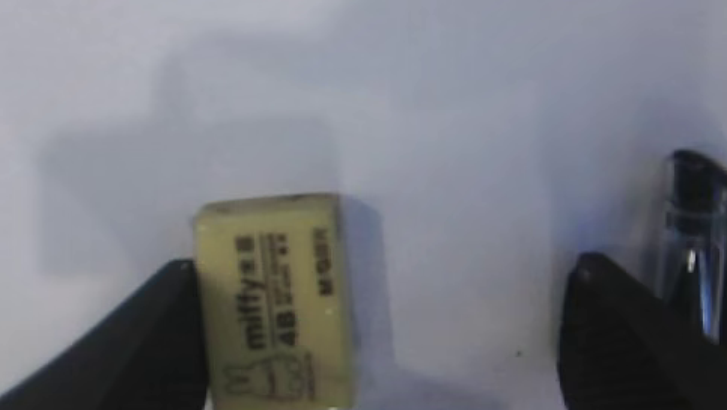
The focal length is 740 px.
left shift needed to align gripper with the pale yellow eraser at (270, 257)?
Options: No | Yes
Yes
